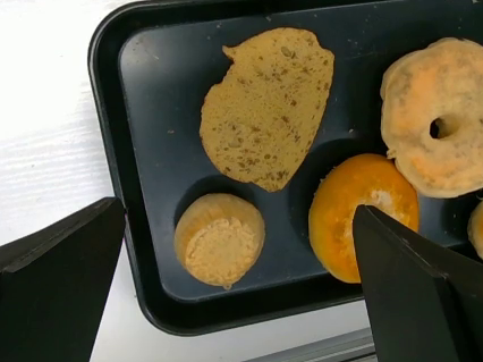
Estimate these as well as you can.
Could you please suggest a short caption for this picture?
Bread-like items on a dark tray

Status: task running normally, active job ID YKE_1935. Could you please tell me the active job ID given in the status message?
The active job ID is YKE_1935.

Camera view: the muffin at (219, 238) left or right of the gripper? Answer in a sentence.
That's left.

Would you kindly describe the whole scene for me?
A dark, rounded-corner tray sits on a pale surface and holds several items that look like baked goods or toy versions of them. There is a flat, speckled brown piece, a ring shaped like a doughnut or bagel, a round tan item and a round orange one, with another item partly cut off at the right edge. Two dark gripper fingers reach in from the lower part of the view.

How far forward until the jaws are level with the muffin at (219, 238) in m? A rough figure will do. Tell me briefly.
About 0.07 m along the axis.

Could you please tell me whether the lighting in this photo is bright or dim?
Bright

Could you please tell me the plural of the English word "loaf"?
Loaves

